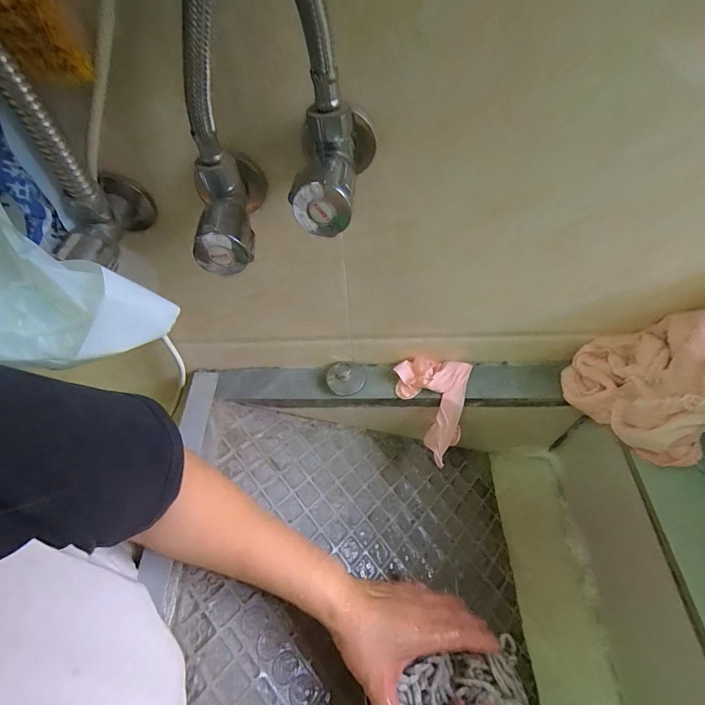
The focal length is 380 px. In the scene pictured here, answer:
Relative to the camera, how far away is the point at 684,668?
1.287 ft

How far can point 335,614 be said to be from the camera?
1.028 feet

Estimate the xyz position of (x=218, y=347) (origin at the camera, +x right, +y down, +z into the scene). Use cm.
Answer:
(-15.2, -0.6, 43.0)

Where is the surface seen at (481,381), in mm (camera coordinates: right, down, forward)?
(151, 34, 443)

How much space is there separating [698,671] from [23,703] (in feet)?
1.861

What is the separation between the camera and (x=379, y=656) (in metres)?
0.308

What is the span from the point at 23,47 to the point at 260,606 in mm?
434

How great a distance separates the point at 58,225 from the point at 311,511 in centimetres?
35.3

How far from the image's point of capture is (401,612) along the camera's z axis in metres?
0.336

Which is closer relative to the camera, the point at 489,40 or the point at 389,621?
the point at 489,40

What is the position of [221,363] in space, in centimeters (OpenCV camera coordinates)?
(-15.9, 1.4, 45.9)

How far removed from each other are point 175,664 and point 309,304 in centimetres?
28.8

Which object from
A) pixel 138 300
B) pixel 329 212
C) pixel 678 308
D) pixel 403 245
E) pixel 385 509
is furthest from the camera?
pixel 385 509

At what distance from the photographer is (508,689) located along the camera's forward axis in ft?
1.122

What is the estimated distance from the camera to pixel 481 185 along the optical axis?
0.282m

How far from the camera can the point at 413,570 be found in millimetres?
436

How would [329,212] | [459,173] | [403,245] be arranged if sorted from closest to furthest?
[329,212] → [459,173] → [403,245]

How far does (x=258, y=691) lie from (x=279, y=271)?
1.201 feet

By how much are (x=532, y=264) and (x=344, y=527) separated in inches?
13.49

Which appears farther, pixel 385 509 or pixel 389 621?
pixel 385 509

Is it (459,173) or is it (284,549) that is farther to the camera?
(284,549)

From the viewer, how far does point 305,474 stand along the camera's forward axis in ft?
1.474

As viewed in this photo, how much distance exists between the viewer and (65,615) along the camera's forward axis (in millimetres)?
176
